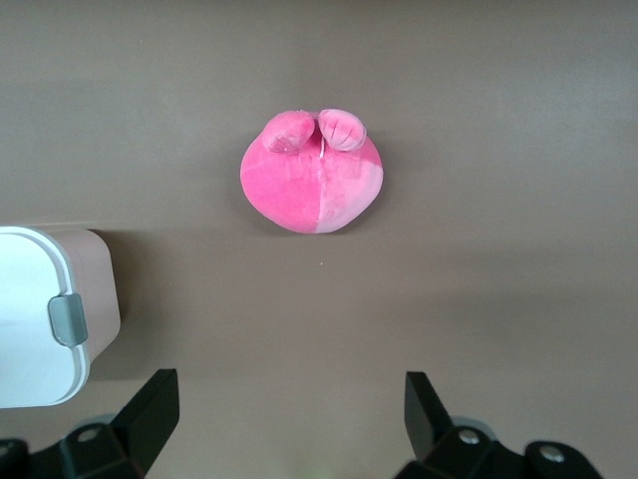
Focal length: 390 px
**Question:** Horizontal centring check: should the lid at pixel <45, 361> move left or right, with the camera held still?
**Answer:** right

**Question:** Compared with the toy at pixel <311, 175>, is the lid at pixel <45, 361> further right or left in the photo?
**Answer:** left

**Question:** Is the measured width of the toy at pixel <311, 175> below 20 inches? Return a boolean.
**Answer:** True

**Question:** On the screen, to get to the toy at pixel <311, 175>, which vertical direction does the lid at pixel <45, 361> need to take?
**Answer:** up

